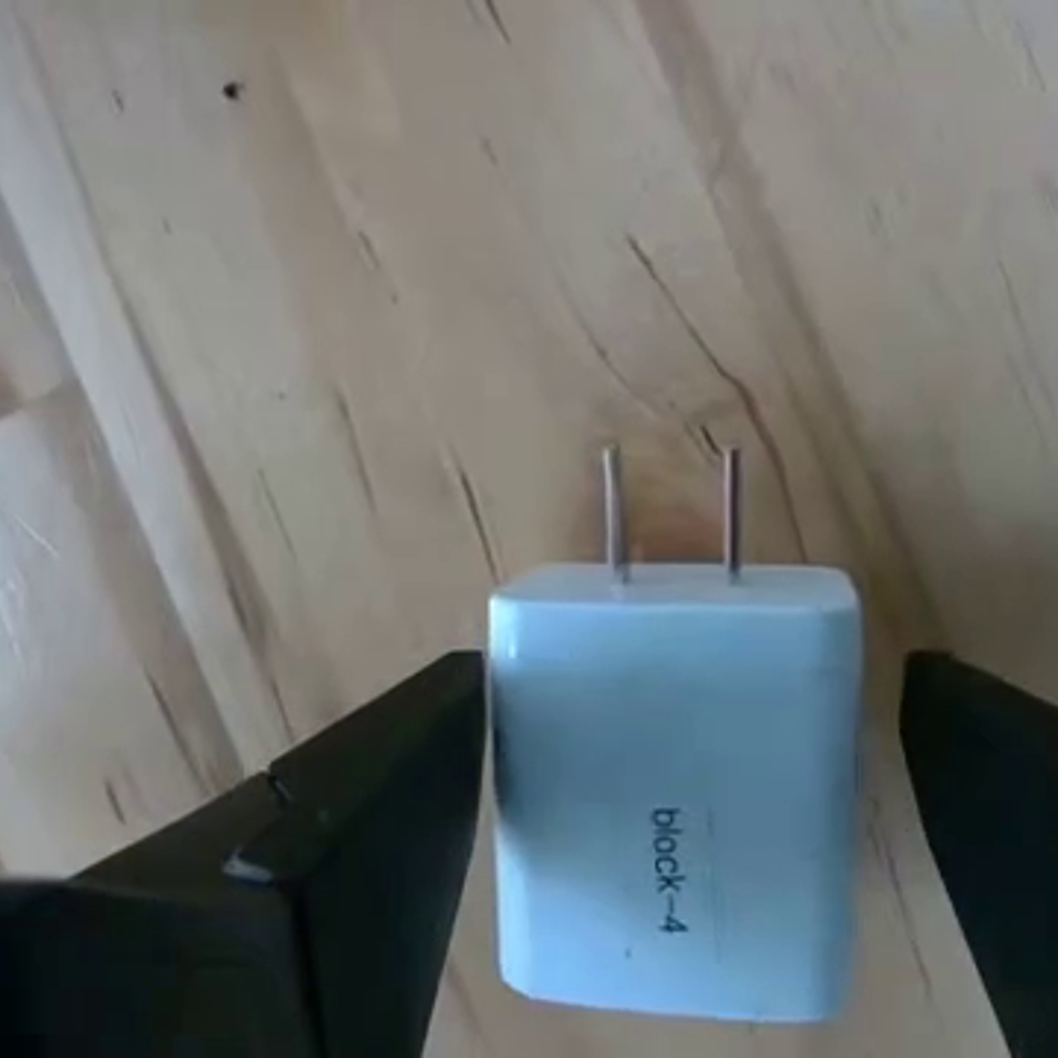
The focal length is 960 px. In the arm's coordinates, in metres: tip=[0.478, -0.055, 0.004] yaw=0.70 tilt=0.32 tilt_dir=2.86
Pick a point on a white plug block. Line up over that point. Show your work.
White plug block: pixel (677, 792)
Where the gripper would land: (717, 702)
Offset right in the picture ≈ -0.002 m
Offset up in the picture ≈ -0.005 m
Picture right, in the arm's axes = (cos(yaw), sin(yaw)) = (cos(0.70), sin(0.70)) = (0.765, 0.644)
Picture up, in the arm's axes = (-sin(yaw), cos(yaw)) = (-0.644, 0.765)
Move = offset right * picture right + offset up * picture up = -0.002 * (0.765, 0.644) + (-0.005) * (-0.644, 0.765) = (0.002, -0.005) m
New position = tip + move = (0.478, -0.055) + (0.002, -0.005) = (0.480, -0.060) m
Distance to move = sqrt(0.002^2 + (-0.005)^2) = 0.005 m
Lined up already (within 0.02 m)? 0.005 < 0.02, so yes
